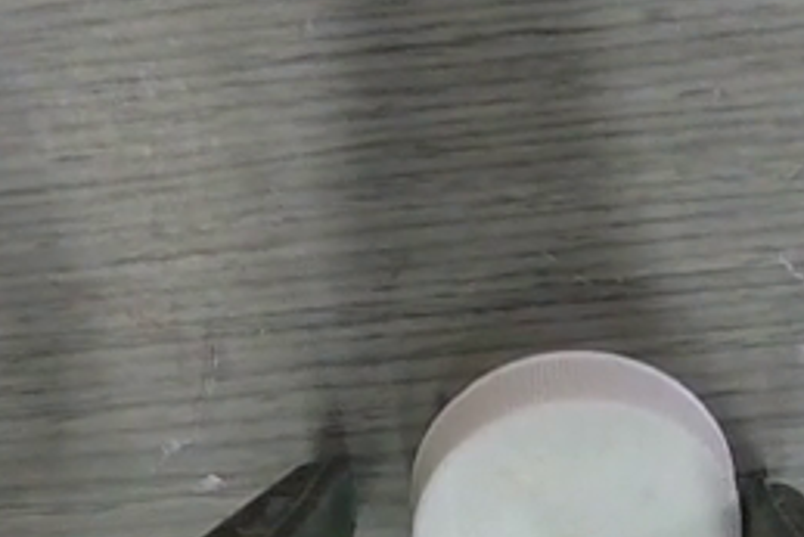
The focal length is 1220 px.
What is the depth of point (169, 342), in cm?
14.2
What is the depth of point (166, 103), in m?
0.130
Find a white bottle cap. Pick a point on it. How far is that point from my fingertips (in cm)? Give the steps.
Where the fingertips would meet: at (537, 497), depth ≈ 14.9 cm
White bottle cap: at (572, 485), depth ≈ 13.9 cm
Forward = object depth − fingertip depth = 13.9 − 14.9 = -1.0 cm
Right of the fingertips ≈ 0.4 cm
Down from the fingertips ≈ -0.2 cm
Total distance = √(forward² + right² + down²) = √((-1.0)² + 0.4² + (-0.2)²) = 1.1 cm
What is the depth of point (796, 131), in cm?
13.2
